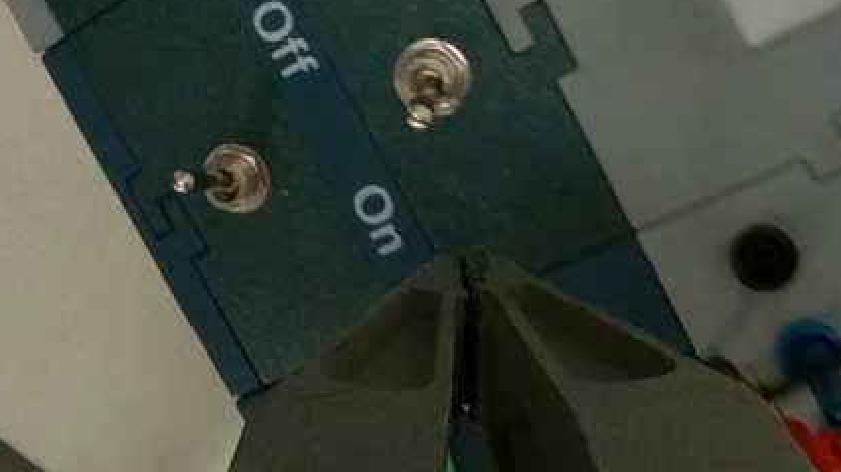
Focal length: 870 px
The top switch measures 2 cm across.
